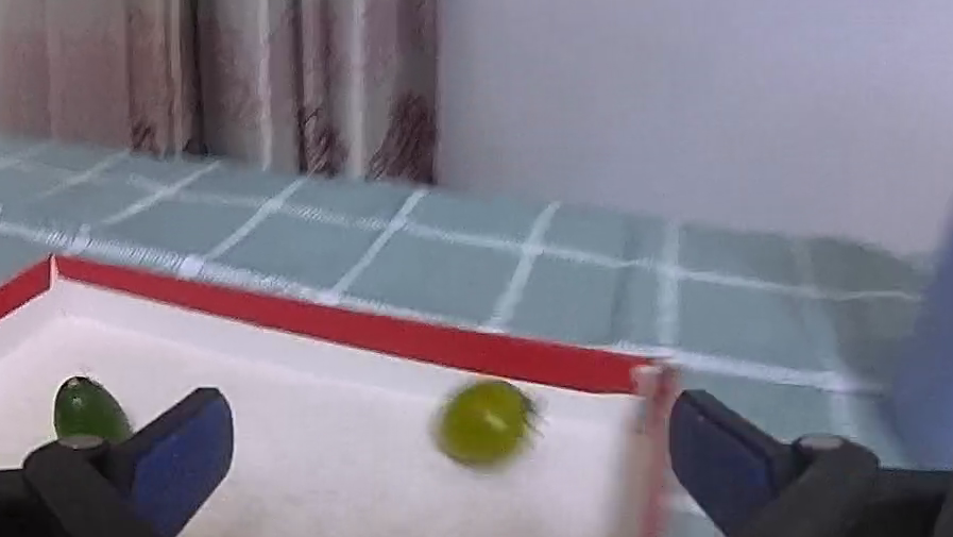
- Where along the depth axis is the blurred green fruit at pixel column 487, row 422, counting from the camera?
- 12 in
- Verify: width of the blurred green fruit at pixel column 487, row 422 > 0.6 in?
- Yes
